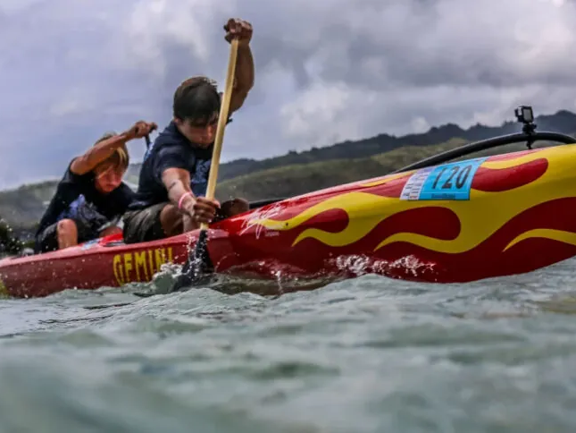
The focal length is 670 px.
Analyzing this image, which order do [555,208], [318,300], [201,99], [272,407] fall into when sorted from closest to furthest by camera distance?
[272,407], [318,300], [555,208], [201,99]

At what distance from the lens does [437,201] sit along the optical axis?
3.18 meters

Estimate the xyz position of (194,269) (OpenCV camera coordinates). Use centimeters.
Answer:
(-55, 31, 388)

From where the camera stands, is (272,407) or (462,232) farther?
(462,232)

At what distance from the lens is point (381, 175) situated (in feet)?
12.1

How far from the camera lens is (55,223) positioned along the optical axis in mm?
6021

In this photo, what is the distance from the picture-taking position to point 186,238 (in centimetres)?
418

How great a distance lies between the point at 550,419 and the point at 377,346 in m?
0.53

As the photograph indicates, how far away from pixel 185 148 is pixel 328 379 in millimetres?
3501

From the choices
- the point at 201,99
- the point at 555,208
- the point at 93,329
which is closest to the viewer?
the point at 93,329

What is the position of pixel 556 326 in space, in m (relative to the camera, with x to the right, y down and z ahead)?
(0.70, 0.29, 1.77)

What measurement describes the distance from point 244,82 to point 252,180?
19024 millimetres

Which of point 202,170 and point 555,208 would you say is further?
point 202,170

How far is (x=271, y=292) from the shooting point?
325 centimetres

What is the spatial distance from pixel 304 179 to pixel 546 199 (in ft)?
83.2

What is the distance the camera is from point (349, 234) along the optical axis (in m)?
3.42

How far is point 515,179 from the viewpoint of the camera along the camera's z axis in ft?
9.87

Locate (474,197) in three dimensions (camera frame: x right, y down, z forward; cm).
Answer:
(85, -9, 307)

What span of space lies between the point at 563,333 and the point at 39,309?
2787 millimetres

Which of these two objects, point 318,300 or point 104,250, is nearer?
point 318,300

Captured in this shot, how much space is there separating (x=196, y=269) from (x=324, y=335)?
7.18 ft

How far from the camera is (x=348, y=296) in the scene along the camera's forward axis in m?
2.52

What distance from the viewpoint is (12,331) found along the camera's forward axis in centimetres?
246
